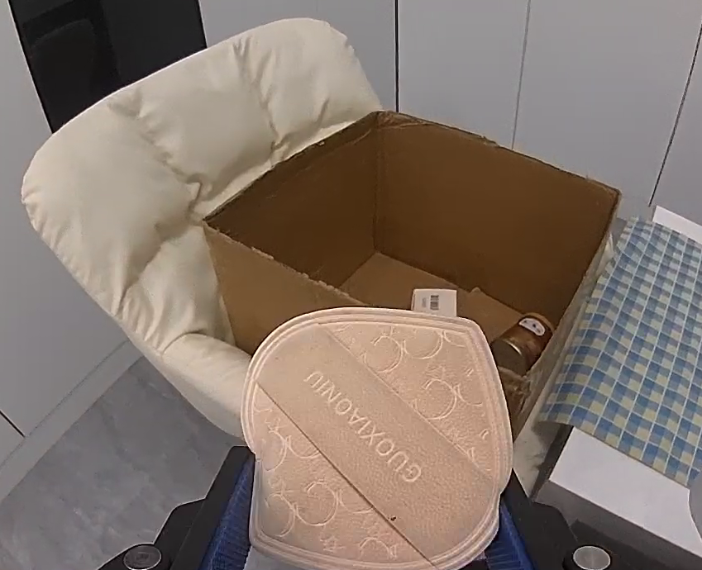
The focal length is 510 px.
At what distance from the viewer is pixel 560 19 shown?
1178 mm

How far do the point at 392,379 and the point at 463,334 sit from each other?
0.063 ft

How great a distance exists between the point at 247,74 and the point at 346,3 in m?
0.830

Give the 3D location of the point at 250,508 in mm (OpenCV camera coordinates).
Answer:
(-22, 48, 102)

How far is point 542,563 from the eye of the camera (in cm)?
7.3

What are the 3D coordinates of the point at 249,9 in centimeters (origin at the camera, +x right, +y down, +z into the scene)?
(-22.8, -62.3, 100.9)

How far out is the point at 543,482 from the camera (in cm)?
44.1

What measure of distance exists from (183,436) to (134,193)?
665mm

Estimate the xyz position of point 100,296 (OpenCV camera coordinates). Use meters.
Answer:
(-0.247, 0.007, 0.459)

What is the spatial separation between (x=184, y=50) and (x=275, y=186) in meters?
0.637

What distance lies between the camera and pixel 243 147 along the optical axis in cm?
62.4

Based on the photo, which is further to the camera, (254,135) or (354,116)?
(354,116)

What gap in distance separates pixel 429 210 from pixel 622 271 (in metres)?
0.279

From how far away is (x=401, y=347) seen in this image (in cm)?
11.3

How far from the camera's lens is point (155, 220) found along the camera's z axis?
1.665 ft

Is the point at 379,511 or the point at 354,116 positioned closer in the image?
the point at 379,511

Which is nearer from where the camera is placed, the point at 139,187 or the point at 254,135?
the point at 139,187

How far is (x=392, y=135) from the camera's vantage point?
0.587 meters

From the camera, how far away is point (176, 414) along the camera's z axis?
1.036 meters

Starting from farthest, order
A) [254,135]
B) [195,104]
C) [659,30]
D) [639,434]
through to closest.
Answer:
[659,30] → [254,135] → [195,104] → [639,434]

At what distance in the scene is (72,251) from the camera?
1.434 ft

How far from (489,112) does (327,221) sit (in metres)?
1.131

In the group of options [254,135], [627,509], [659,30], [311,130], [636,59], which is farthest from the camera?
[636,59]
